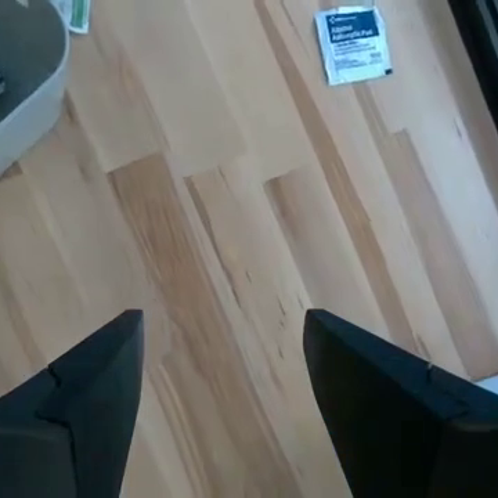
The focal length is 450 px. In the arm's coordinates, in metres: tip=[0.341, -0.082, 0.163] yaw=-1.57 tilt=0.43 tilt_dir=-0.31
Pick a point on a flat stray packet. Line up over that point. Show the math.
Flat stray packet: pixel (354, 44)
Spot straight below the gripper: (166, 291)
Error right in the image: about 0.127 m
Error up in the image: about 0.169 m
Image right, in the arm's axes = (cos(yaw), sin(yaw)) = (cos(-1.57), sin(-1.57)) = (0.001, -1.000)
Image up, in the arm's axes = (-sin(yaw), cos(yaw)) = (1.000, 0.001)
Move = error right * image right + error up * image up = 0.127 * (0.001, -1.000) + 0.169 * (1.000, 0.001) = (0.169, -0.127) m
Target = tip + move = (0.341, -0.082) + (0.169, -0.127) = (0.510, -0.209) m
Distance to move = sqrt(0.169^2 + (-0.127)^2) = 0.211 m
Lined up already (within 0.02 m)? 0.211 >= 0.02, so no
